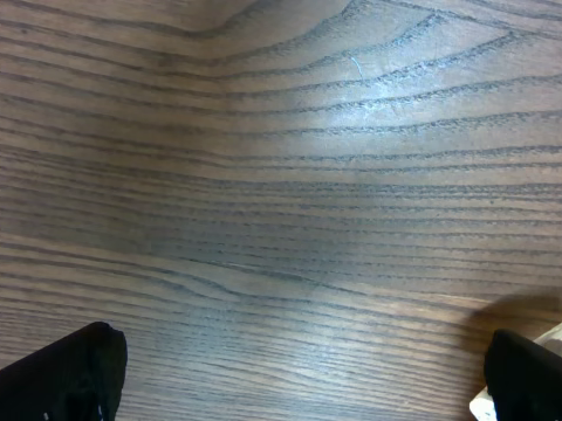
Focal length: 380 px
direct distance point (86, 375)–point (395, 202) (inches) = 5.3
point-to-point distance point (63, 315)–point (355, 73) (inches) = 7.0
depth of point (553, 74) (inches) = 6.0
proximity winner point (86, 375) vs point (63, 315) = point (86, 375)
